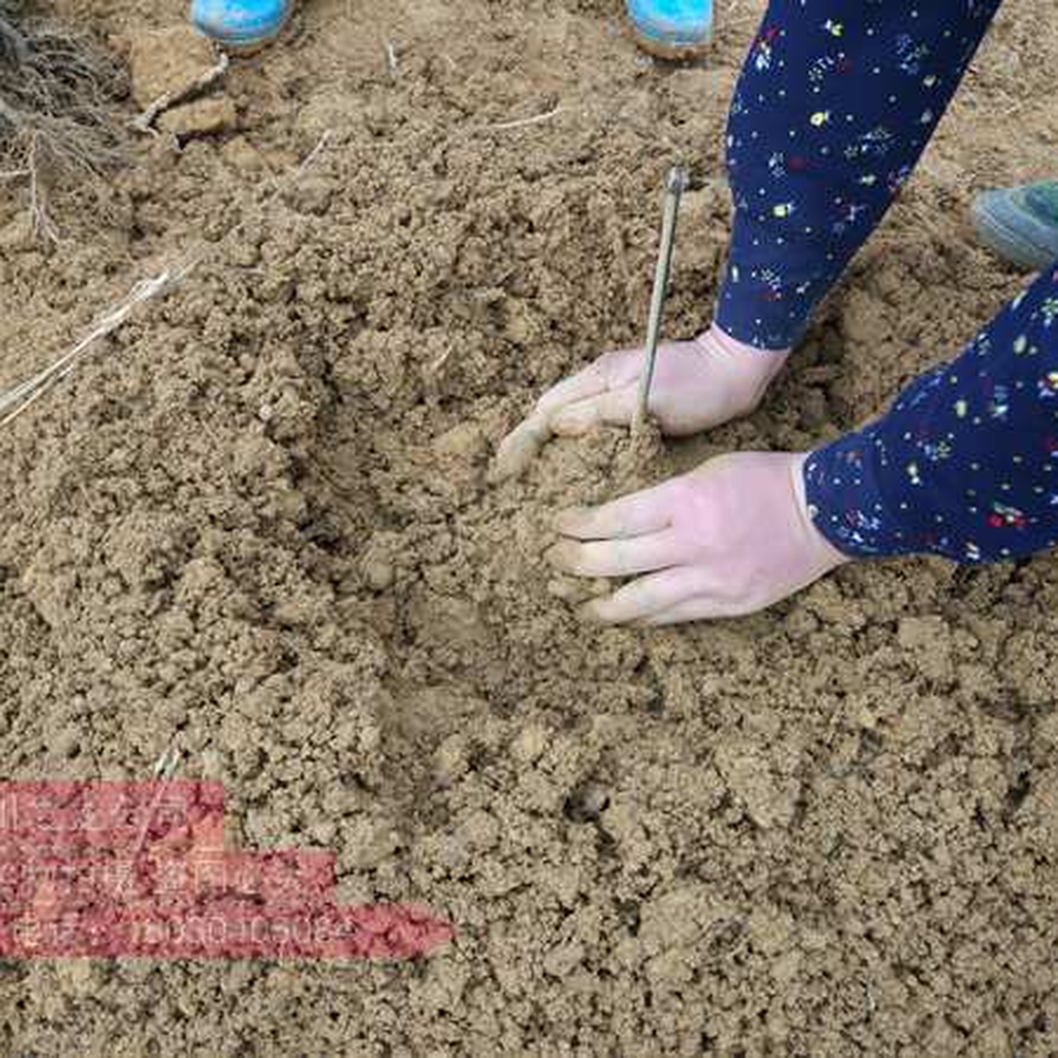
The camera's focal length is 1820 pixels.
the thin metal rod distance to camera:
1.17 m
point 527,882 distance from lens:
1.10 m
real distance the thin metal rod seen at 661,283 to point 523,252:
0.22 m
point-to-point distance point 219,325–point 527,882:
0.46 m
camera depth of point 219,325:
1.28 m
less depth (point 628,786 vs point 523,252):
point 628,786
